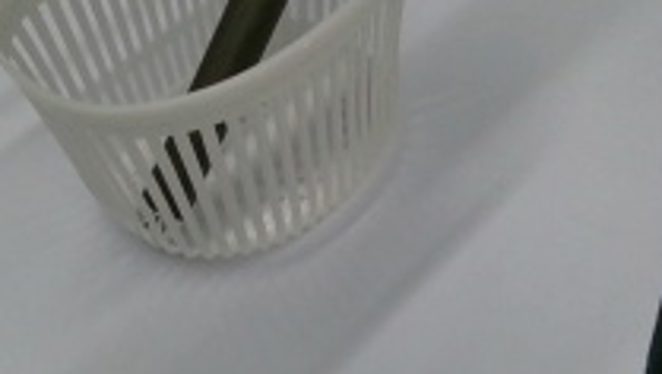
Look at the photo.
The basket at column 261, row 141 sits 196 mm from the camera.
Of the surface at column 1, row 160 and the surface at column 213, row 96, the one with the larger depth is the surface at column 1, row 160.
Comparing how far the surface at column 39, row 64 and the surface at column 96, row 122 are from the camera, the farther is the surface at column 39, row 64.
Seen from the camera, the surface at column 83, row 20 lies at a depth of 231 mm.
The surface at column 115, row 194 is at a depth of 222 mm.
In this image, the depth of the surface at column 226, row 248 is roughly 240 mm.
